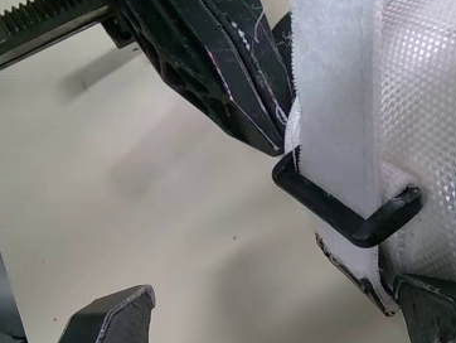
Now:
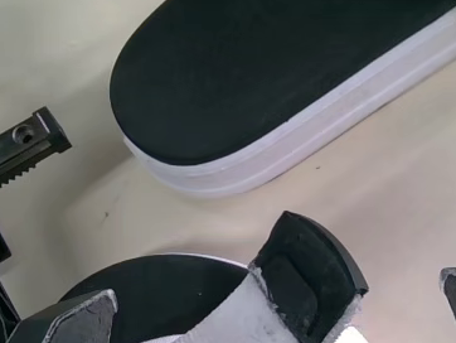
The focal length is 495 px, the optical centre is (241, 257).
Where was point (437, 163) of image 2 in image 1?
out of view
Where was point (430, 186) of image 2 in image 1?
out of view
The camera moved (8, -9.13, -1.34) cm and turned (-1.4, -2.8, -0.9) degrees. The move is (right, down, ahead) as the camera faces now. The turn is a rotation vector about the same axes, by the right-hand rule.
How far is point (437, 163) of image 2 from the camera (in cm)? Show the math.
In image 1: out of view, so can't triangulate
Depth by eye ≈ 16.4 cm
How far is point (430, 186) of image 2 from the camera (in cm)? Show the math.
In image 1: out of view, so can't triangulate
Depth by eye ≈ 16.2 cm
